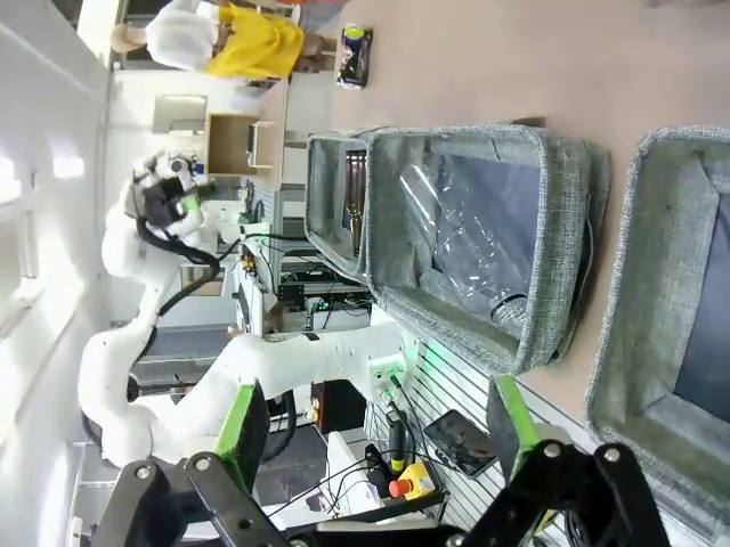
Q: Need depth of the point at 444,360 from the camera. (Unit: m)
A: Close to 0.830 m.
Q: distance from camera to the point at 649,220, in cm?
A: That's 24.5 cm.
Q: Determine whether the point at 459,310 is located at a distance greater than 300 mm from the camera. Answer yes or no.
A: yes
